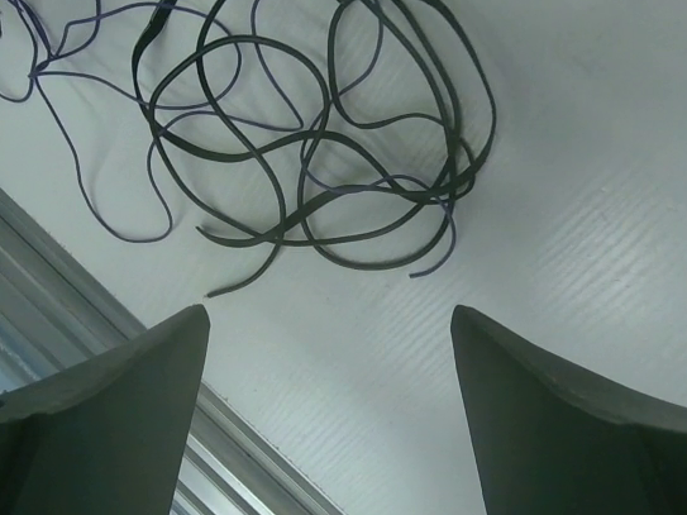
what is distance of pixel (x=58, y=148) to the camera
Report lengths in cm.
31.3 centimetres
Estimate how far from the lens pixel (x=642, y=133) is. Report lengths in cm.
21.3 centimetres
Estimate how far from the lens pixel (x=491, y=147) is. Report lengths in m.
0.233 metres
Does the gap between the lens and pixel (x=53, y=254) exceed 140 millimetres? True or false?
true
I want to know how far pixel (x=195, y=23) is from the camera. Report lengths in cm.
26.6 centimetres
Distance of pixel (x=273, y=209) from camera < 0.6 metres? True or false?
true
